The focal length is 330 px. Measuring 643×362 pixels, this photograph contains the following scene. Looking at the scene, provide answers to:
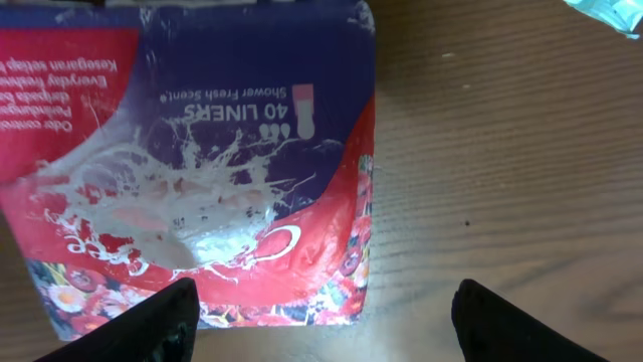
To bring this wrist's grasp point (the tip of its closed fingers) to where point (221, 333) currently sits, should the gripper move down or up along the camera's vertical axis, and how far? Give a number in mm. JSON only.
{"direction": "down", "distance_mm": 59}

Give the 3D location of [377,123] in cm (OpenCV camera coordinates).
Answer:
(2.6, -2.9, 16.0)

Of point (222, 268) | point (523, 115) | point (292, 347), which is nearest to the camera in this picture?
point (222, 268)

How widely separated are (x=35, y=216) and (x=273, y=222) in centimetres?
7.9

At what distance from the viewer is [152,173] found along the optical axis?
10.0cm

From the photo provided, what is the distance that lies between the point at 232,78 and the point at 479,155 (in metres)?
0.131

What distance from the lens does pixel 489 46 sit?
0.494 feet

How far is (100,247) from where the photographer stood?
4.29 inches

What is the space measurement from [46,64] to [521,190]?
20.9 cm

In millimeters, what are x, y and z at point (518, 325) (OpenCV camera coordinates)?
(40, 30, 67)

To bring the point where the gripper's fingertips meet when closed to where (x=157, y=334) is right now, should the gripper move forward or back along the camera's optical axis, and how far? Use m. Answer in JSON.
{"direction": "back", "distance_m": 0.018}

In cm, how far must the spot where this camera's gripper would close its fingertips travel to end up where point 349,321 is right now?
4.6

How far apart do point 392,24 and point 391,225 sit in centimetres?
10.1

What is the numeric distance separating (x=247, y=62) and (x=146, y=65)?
29 mm

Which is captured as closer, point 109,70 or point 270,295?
point 109,70

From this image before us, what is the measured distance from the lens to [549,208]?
181mm

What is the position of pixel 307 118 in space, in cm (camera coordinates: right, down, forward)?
(-0.5, -1.9, 10.0)

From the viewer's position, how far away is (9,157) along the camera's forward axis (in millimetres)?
100

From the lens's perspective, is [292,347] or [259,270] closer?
[259,270]

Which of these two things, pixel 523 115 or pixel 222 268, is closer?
pixel 222 268

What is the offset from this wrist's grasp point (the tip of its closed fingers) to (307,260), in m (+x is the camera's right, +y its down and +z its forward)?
(-0.005, -0.006, 0.021)

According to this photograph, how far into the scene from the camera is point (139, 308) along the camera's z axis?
7.4 centimetres

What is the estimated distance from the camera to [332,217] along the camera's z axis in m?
0.113

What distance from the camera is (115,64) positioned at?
94 mm

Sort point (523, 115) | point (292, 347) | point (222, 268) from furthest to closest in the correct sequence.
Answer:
point (292, 347) > point (523, 115) > point (222, 268)

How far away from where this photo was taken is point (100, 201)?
10.3 cm

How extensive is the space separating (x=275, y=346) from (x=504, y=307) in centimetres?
16.6
